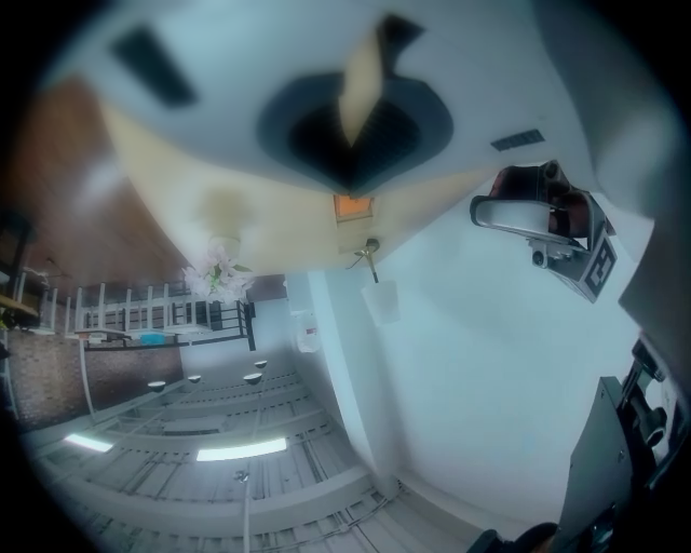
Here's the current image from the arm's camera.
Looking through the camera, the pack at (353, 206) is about 0.367 meters away.
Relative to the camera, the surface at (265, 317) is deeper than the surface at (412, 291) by 4.111 meters.
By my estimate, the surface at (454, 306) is 0.648 meters from the camera.
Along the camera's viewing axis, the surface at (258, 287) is 3.291 meters out.
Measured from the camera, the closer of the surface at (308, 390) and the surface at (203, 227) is the surface at (203, 227).
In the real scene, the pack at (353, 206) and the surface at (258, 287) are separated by 3.526 meters, point to point.
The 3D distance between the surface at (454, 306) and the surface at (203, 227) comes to 0.966 meters.
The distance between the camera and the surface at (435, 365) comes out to 0.738 meters.
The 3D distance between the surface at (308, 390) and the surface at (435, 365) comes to 4.593 meters.
